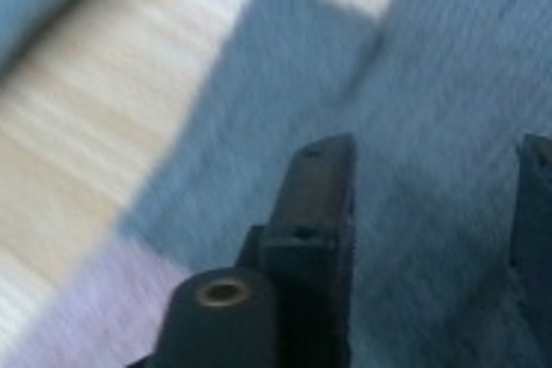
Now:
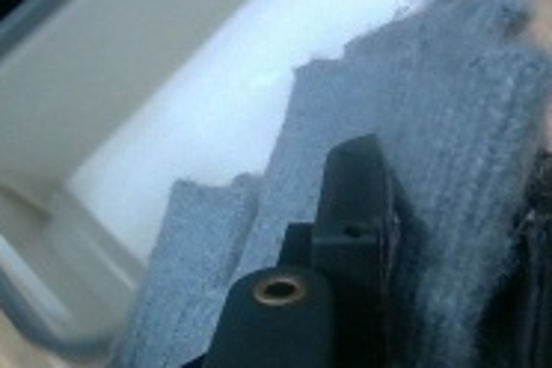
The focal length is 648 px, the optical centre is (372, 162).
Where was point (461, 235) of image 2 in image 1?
moved
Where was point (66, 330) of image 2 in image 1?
out of view
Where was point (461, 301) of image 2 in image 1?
moved
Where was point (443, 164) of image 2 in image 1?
moved
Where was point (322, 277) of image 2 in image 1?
on the gripper
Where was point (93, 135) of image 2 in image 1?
out of view
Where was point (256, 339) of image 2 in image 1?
on the gripper
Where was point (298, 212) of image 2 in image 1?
moved
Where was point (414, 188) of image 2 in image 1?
moved
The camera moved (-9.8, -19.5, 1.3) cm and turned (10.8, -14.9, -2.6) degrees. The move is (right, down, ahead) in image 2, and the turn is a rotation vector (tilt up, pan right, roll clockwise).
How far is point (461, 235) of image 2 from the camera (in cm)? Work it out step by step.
Same point in image 1: it moved, so can't triangulate
Estimated depth ≈ 8.1 cm
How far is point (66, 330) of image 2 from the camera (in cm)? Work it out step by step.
Same point in image 1: out of view, so can't triangulate
Estimated depth ≈ 20.7 cm
